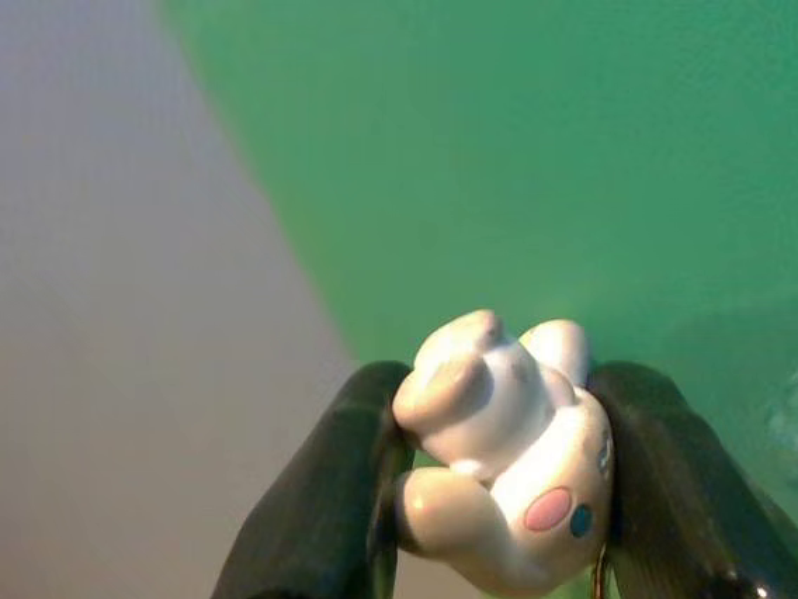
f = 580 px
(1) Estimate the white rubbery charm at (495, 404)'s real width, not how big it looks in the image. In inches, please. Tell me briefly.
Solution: The width of the white rubbery charm at (495, 404) is 1.0 inches.
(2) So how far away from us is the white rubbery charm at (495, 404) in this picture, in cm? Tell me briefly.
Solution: The range from the camera to the white rubbery charm at (495, 404) is 7.8 centimetres.
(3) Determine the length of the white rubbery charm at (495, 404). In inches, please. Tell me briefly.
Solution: Measured along its longest side, the white rubbery charm at (495, 404) is about 1.5 inches.
